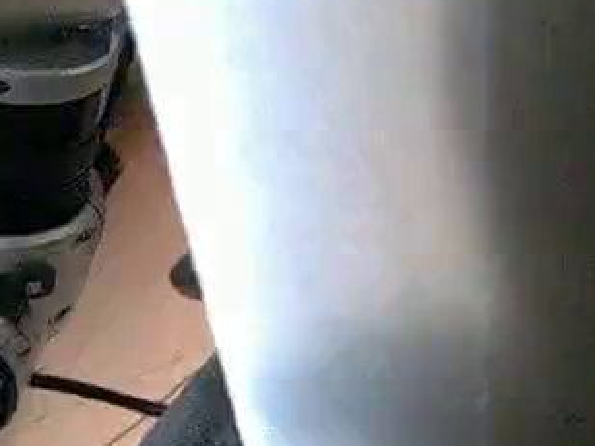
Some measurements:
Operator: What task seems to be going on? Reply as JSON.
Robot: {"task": "unclear", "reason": "a blurry grey panel blocks most of the view"}
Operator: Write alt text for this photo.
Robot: A blurry close-up of a shiny grey panel, with black and silver equipment at the left edge.
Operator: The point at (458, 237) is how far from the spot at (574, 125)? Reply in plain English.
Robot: Approximately 1 cm.
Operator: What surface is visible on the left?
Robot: A smooth, light tan or peach-coloured surface is visible there.
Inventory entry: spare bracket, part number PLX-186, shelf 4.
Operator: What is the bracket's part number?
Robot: The bracket's part number is PLX-186.
